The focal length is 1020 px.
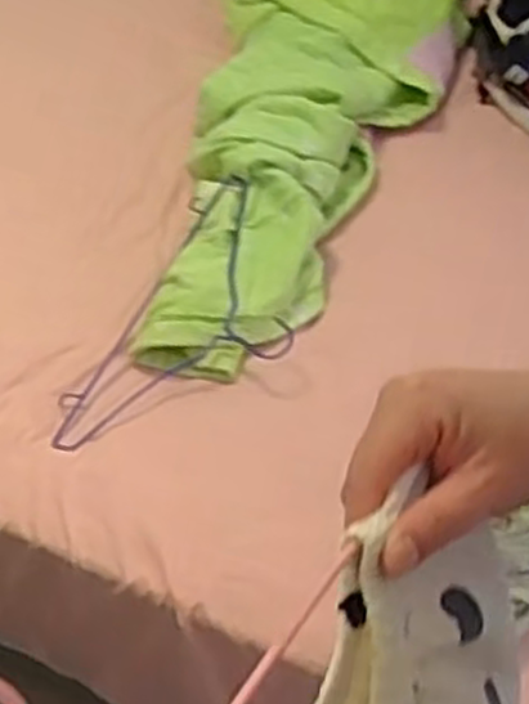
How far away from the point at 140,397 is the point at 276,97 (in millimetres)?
473

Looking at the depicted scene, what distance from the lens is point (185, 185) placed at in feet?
4.79

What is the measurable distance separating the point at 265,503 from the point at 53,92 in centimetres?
84.0

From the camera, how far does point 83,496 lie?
3.678ft

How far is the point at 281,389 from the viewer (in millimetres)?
1231

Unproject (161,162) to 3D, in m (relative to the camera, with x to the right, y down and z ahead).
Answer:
(-0.157, -0.286, 1.537)

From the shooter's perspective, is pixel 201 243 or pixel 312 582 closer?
pixel 312 582

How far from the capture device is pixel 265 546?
3.560ft

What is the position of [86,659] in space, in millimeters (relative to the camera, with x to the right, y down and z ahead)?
(-232, 401, 1305)

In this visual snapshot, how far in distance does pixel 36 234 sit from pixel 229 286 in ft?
1.16

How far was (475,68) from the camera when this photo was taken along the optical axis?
4.898 feet

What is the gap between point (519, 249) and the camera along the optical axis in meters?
1.38

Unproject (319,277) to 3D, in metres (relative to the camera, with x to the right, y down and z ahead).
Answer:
(0.068, -0.094, 1.295)

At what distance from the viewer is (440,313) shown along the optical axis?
1.36 m

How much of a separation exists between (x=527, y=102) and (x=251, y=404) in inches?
23.58

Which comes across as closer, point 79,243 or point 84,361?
point 84,361

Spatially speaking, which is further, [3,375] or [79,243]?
[79,243]

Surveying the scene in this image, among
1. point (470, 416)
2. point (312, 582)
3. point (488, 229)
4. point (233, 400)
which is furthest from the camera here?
point (488, 229)

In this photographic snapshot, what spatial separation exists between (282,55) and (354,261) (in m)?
0.34

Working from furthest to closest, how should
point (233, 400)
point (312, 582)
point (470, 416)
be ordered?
point (233, 400) > point (312, 582) > point (470, 416)

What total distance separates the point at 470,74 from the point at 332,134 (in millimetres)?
261

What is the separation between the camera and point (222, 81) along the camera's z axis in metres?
1.49

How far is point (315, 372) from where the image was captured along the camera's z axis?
4.102ft
